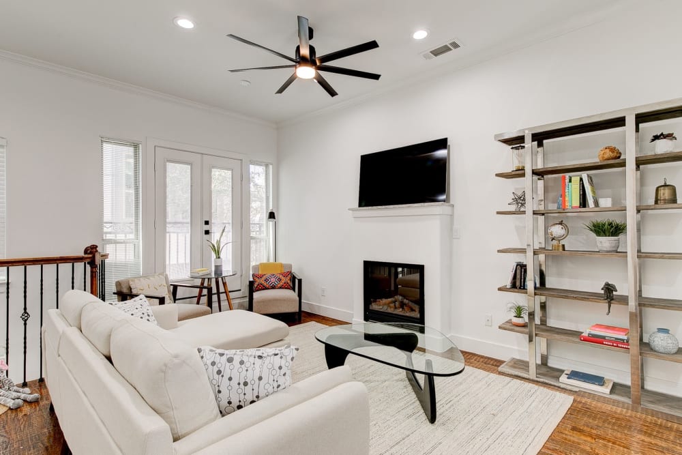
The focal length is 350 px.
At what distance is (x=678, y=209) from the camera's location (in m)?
2.50

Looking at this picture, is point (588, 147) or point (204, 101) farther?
point (204, 101)

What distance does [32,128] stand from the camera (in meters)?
3.61

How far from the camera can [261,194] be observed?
5699mm

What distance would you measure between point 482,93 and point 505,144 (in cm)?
61

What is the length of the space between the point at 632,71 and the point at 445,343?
254cm

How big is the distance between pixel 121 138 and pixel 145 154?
304mm

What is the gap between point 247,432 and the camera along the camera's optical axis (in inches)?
43.4

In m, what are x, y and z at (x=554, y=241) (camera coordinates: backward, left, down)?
(-3.03, -1.82, 0.12)

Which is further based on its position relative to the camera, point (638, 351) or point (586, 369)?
point (586, 369)

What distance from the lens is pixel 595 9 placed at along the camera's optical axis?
280 cm

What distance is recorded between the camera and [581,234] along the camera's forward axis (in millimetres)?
2955

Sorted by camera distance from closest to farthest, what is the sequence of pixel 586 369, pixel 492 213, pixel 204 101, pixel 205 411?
pixel 205 411 → pixel 586 369 → pixel 492 213 → pixel 204 101

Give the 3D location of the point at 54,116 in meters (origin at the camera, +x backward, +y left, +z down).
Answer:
(-3.74, 3.02, -1.17)

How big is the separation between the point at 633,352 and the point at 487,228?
1466mm

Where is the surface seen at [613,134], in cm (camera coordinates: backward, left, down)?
(-282, -217, -74)

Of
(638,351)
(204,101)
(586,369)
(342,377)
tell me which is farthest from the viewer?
(204,101)

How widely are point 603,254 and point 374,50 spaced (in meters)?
2.62

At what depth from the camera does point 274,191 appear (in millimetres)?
5836

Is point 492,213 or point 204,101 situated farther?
point 204,101

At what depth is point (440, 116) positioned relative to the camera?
12.6 ft

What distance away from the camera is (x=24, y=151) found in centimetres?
356

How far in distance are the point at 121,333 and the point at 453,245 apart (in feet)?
10.2
